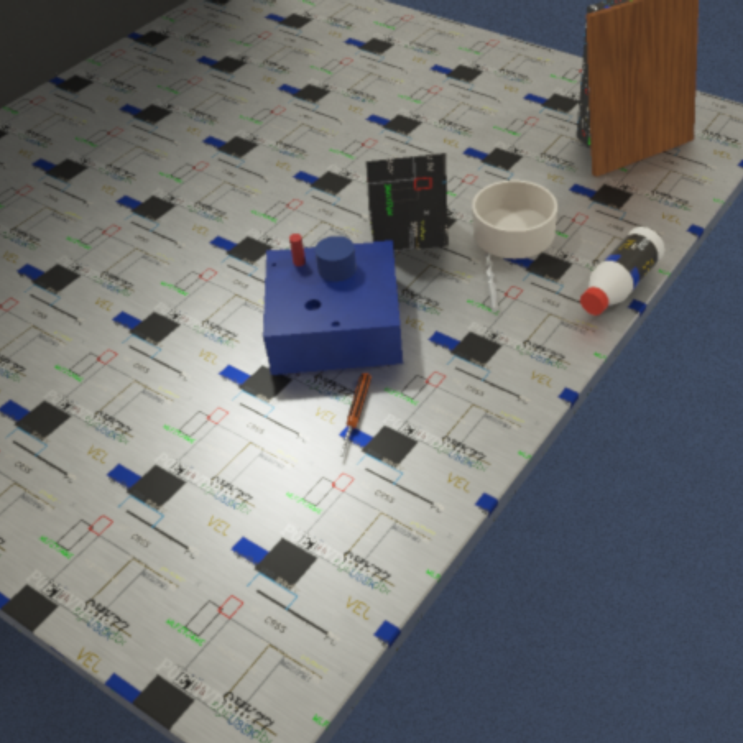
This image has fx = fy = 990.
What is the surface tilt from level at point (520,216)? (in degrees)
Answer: 2°
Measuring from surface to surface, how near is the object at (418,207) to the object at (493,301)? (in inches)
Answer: 2.0 inches
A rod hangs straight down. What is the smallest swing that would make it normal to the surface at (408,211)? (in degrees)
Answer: 90°
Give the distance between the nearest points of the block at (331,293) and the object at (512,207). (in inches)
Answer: 4.6 inches
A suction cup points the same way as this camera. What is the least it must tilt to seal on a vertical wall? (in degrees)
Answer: 46°
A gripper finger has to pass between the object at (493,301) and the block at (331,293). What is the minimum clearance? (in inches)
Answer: 4.2 inches
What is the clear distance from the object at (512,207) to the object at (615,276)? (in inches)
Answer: 3.3 inches
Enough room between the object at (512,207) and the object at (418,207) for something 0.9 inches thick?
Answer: yes
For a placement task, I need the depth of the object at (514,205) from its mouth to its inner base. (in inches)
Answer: 1.5 inches
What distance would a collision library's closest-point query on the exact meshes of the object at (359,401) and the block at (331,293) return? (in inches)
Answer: 0.7 inches
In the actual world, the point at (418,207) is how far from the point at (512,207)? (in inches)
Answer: 5.9 inches
